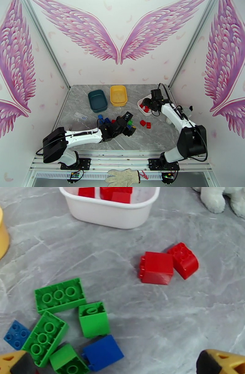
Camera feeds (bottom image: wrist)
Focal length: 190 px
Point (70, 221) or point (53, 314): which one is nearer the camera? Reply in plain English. Measured from the camera, the closer of point (70, 221) and point (53, 314) is point (53, 314).
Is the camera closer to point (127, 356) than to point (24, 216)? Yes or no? Yes
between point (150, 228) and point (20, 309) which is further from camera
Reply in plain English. Between point (20, 309) and point (150, 228), the one that lies farther from the camera is point (150, 228).
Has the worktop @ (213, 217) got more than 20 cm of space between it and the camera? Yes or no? Yes
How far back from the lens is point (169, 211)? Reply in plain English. Judging by eye, point (169, 211) is 34.0 cm from the camera.
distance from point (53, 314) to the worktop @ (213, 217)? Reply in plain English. A straight line from point (53, 314) to the worktop @ (213, 217) would be 34.2 cm long.
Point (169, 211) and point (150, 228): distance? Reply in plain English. distance from point (169, 211) to point (150, 228) is roughly 6.3 cm
